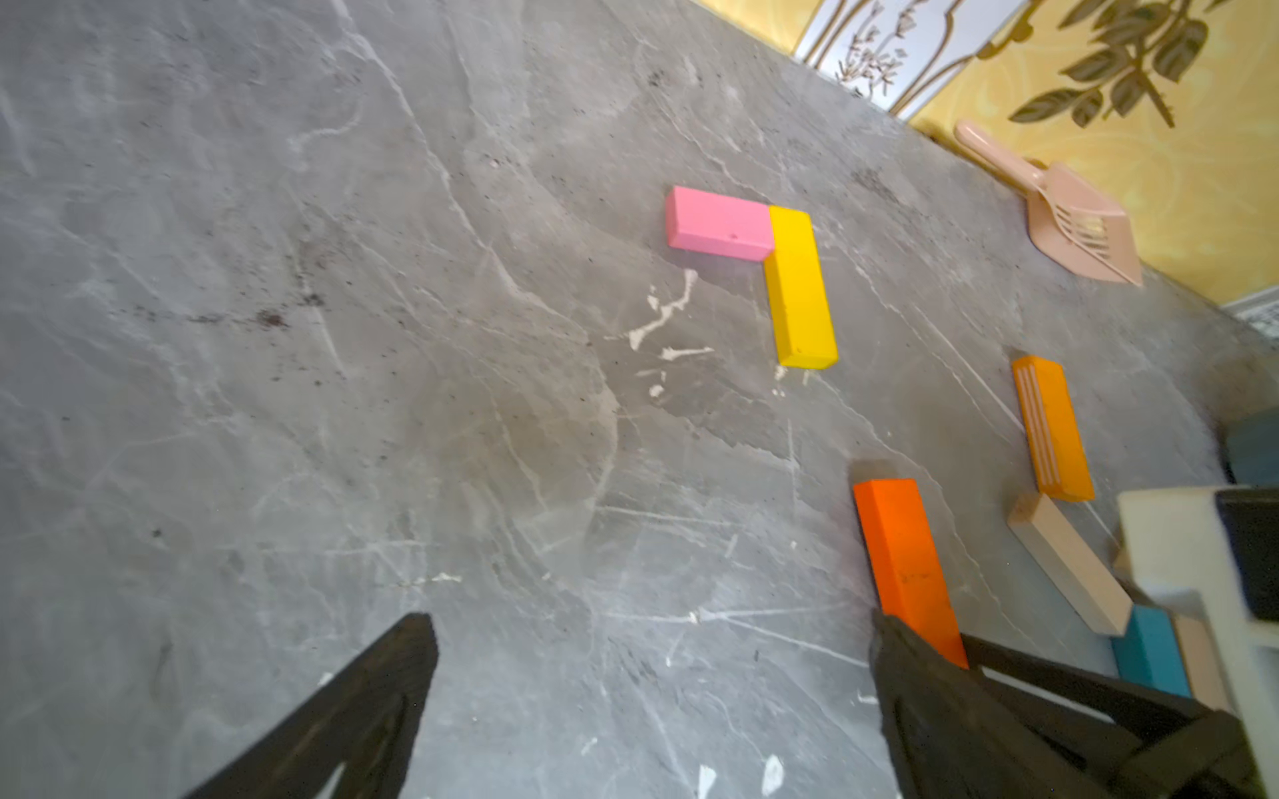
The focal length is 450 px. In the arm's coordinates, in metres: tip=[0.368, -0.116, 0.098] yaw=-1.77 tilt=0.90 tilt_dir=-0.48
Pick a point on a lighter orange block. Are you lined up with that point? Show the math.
Lighter orange block: pixel (1052, 429)
Where the gripper would land if lowered straight down: (566, 613)
Gap right in the image ≈ 0.302 m
Gap up in the image ≈ 0.093 m
Image right, in the arm's axes = (cos(yaw), sin(yaw)) = (cos(-1.77), sin(-1.77)) = (-0.198, -0.980)
Image up, in the arm's axes = (-sin(yaw), cos(yaw)) = (0.980, -0.198)
Move = gap right × image right + gap up × image up = 0.302 × (-0.198, -0.980) + 0.093 × (0.980, -0.198) = (0.031, -0.314) m
Target = tip + move = (0.368, -0.116) + (0.031, -0.314) = (0.399, -0.430) m
Distance to move = √(0.031² + (-0.314)²) = 0.316 m
Lined up (within 0.02 m)? 0.316 ≥ 0.02, so no
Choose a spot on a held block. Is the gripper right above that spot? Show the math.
Held block: pixel (907, 560)
Where the gripper would land if lowered straight down: (566, 613)
Gap right in the image ≈ 0.155 m
Gap up in the image ≈ 0.018 m
Image right, in the arm's axes = (cos(yaw), sin(yaw)) = (cos(-1.77), sin(-1.77)) = (-0.198, -0.980)
Image up, in the arm's axes = (-sin(yaw), cos(yaw)) = (0.980, -0.198)
Move = gap right × image right + gap up × image up = 0.155 × (-0.198, -0.980) + 0.018 × (0.980, -0.198) = (-0.013, -0.155) m
Target = tip + move = (0.368, -0.116) + (-0.013, -0.155) = (0.355, -0.271) m
Distance to move = √((-0.013)² + (-0.155)²) = 0.156 m
Lined up (within 0.02 m)? 0.156 ≥ 0.02, so no
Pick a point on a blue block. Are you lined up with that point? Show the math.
Blue block: pixel (1149, 650)
Where the gripper would land if lowered straight down: (566, 613)
Gap right in the image ≈ 0.313 m
Gap up in the image ≈ -0.025 m
Image right, in the arm's axes = (cos(yaw), sin(yaw)) = (cos(-1.77), sin(-1.77)) = (-0.198, -0.980)
Image up, in the arm's axes = (-sin(yaw), cos(yaw)) = (0.980, -0.198)
Move = gap right × image right + gap up × image up = 0.313 × (-0.198, -0.980) + (-0.025) × (0.980, -0.198) = (-0.086, -0.302) m
Target = tip + move = (0.368, -0.116) + (-0.086, -0.302) = (0.282, -0.418) m
Distance to move = √((-0.086)² + (-0.302)²) = 0.314 m
Lined up (within 0.02 m)? 0.314 ≥ 0.02, so no
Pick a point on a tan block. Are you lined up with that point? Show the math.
Tan block: pixel (1070, 564)
Where the gripper would land if lowered straight down: (566, 613)
Gap right in the image ≈ 0.279 m
Gap up in the image ≈ 0.017 m
Image right, in the arm's axes = (cos(yaw), sin(yaw)) = (cos(-1.77), sin(-1.77)) = (-0.198, -0.980)
Image up, in the arm's axes = (-sin(yaw), cos(yaw)) = (0.980, -0.198)
Move = gap right × image right + gap up × image up = 0.279 × (-0.198, -0.980) + 0.017 × (0.980, -0.198) = (-0.039, -0.277) m
Target = tip + move = (0.368, -0.116) + (-0.039, -0.277) = (0.329, -0.393) m
Distance to move = √((-0.039)² + (-0.277)²) = 0.280 m
Lined up (within 0.02 m)? 0.280 ≥ 0.02, so no
